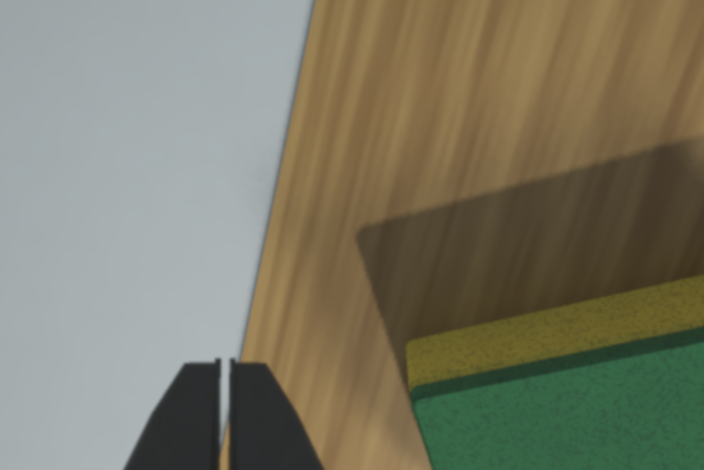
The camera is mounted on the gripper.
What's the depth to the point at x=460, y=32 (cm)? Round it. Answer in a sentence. From the lens, the point at x=460, y=32 is about 17 cm away.
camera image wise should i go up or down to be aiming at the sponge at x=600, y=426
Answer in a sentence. To point right at the sponge at x=600, y=426, the image-frame shift for the gripper is down.
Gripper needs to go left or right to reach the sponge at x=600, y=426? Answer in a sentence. In this image, the sponge at x=600, y=426 sits on the gripper's right.
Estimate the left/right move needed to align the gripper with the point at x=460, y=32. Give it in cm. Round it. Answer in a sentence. Centering the tool tip on the point at x=460, y=32 calls for a sideways translation of 6 cm right.
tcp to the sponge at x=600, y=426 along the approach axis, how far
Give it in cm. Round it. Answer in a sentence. Looking down the gripper's axis, the fingertips are behind the sponge at x=600, y=426 by 4 cm.
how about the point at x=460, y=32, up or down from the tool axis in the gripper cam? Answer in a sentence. In the wrist camera frame, the gripper points at the point at x=460, y=32 by going up.
